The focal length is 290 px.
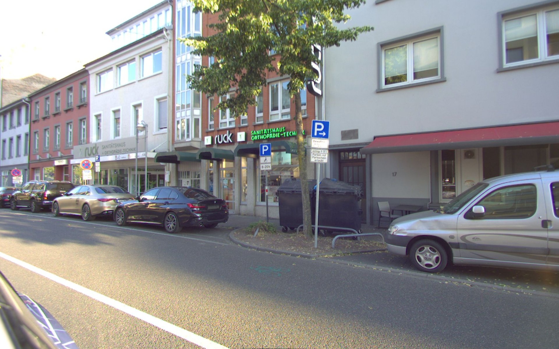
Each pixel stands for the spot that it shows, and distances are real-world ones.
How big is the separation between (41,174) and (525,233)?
3307cm

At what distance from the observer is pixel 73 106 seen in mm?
23099

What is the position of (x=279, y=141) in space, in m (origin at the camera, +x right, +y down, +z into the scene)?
(0.16, -1.13, 10.49)

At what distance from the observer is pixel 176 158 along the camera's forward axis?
15.6m

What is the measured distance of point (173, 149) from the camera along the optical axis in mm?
15907

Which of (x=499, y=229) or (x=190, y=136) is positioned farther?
(x=190, y=136)

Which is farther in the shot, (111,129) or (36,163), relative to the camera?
(36,163)

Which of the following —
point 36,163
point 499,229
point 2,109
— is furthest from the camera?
point 2,109

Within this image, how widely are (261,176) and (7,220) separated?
11.0 meters

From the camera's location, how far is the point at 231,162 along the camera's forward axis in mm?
16146

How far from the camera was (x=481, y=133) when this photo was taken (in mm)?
7701

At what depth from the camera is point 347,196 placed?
699 cm

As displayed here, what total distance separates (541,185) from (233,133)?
36.5 ft

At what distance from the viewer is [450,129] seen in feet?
28.6

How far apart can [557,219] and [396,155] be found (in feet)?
18.4

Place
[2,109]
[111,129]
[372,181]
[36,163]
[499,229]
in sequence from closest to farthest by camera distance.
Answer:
[499,229]
[372,181]
[111,129]
[36,163]
[2,109]

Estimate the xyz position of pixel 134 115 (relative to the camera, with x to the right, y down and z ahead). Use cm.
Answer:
(-902, -360, 1862)

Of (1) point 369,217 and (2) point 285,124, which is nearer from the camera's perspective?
(1) point 369,217

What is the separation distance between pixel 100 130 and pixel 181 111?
29.9ft

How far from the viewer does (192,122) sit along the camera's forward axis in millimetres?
14715

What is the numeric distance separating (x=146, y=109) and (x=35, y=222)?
334 inches

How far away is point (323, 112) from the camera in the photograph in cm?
1118

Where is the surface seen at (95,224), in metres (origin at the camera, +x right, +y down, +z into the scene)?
(-6.75, 1.88, 10.94)
